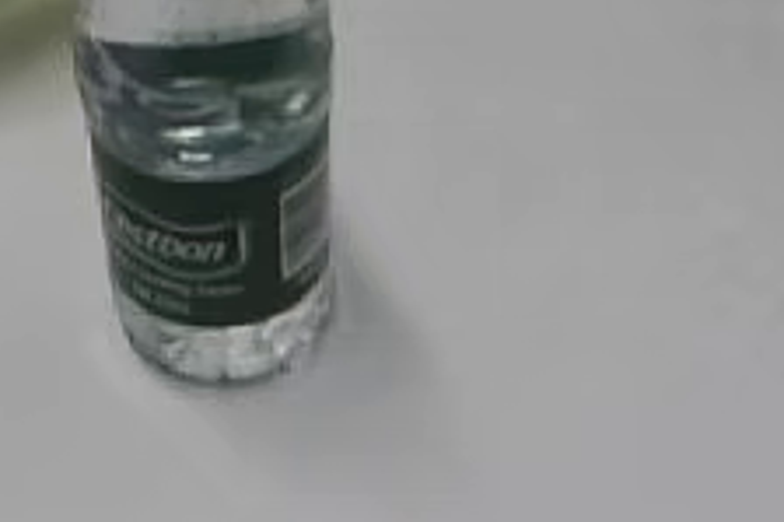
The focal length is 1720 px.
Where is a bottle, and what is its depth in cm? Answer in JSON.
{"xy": [201, 43], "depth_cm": 36.1}
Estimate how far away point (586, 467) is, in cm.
42.3
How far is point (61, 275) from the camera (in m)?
0.470
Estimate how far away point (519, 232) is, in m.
0.474
